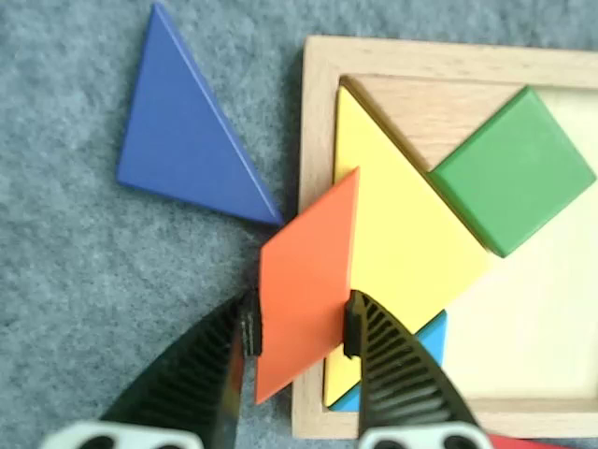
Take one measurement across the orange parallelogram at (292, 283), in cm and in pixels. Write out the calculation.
Real size: about 2.4 cm
Edges: (258, 281), (350, 289)
Size in pixels = sqrt((350 - 258)^2 + (289 - 281)^2) = 92 px
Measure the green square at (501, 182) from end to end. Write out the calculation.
Real size: about 3.7 cm
Edges: (460, 218), (563, 130)
Size in pixels = sqrt((563 - 460)^2 + (218 - 130)^2) = 135 px
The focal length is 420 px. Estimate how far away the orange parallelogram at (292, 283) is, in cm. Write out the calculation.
Depth = focal length * real size / size in pixels = 420 * 2.4 / 92 = 11.0 cm
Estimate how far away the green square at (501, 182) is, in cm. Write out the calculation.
Depth = focal length * real size / size in pixels = 420 * 3.7 / 135 = 11.5 cm
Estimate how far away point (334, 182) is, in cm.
11.6
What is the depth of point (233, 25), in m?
0.114
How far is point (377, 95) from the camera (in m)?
0.112
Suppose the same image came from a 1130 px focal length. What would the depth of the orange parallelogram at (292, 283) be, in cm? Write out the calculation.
Depth = focal length * real size / size in pixels = 1130 * 2.4 / 92 = 29.5 cm
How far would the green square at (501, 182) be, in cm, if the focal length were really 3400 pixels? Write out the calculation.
Depth = focal length * real size / size in pixels = 3400 * 3.7 / 135 = 93.2 cm
